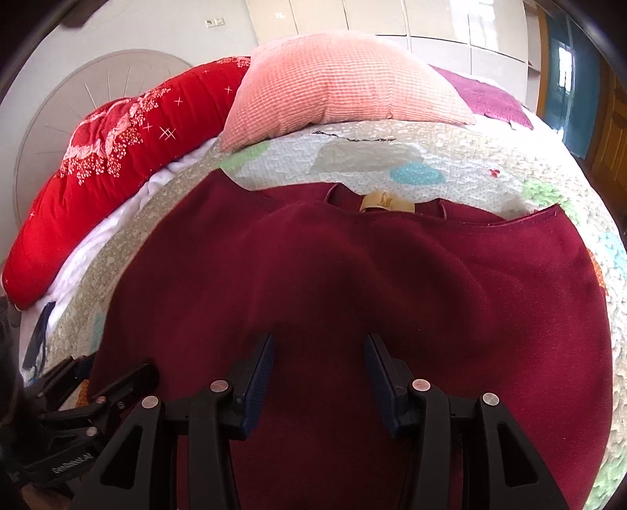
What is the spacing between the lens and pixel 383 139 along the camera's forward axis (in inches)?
10.99

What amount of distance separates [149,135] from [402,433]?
0.57 m

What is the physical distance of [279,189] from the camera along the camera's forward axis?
0.709 feet

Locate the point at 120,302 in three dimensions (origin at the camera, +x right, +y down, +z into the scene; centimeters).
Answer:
(-15.1, 1.9, 14.3)

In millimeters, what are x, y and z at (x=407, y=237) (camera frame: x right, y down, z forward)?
(58, -25, 141)

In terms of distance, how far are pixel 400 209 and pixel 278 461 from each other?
0.650ft

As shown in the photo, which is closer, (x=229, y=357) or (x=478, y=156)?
(x=229, y=357)

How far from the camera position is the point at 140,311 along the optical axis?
14.2cm

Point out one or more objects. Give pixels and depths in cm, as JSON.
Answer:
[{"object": "tan label", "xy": [386, 204], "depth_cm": 19.3}, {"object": "pink pillow", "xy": [341, 82], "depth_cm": 26.6}, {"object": "garment", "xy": [353, 283], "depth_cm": 12.9}, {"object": "red floral comforter", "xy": [129, 145], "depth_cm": 31.9}]

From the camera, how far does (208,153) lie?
1.241ft

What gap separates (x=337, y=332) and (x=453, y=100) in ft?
1.31

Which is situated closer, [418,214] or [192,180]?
[418,214]

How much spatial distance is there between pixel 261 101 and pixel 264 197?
21.1 centimetres

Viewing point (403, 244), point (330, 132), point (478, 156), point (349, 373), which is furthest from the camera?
point (330, 132)

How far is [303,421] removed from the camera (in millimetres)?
102

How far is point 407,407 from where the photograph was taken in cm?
7.0

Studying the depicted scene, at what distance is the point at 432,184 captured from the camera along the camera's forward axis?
0.21m

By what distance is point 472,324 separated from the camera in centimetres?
10.8
